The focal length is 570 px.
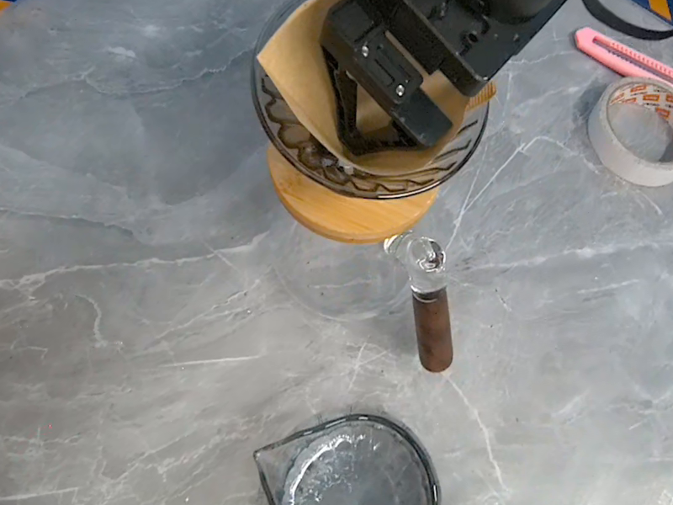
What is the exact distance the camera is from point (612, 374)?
0.39 m

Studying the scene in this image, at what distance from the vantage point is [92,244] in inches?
16.81

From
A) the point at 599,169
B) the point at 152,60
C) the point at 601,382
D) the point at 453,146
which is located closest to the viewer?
the point at 453,146

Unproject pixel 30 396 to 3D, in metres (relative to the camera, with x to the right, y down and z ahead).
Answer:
(-0.190, 0.084, 0.387)

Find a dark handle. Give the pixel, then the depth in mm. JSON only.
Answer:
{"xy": [432, 332], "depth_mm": 337}

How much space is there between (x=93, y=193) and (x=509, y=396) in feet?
1.09

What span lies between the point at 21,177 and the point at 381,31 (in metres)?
0.33

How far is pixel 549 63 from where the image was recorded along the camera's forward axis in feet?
1.65

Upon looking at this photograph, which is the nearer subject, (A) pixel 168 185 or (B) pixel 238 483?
(B) pixel 238 483

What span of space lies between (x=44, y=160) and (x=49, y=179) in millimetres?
17

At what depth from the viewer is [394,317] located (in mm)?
409

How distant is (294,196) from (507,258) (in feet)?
0.66

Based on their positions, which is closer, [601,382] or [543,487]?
[543,487]

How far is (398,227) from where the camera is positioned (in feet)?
1.00

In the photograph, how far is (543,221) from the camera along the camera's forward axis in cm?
44.1

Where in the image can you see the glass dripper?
(275, 130)

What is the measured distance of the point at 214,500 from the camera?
36.4 cm

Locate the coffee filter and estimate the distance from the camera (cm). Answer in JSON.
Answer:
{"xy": [304, 62], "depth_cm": 26.7}

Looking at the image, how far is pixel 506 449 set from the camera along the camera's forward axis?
1.231 feet

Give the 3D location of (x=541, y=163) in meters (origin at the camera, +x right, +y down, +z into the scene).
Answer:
(0.175, -0.071, 0.461)
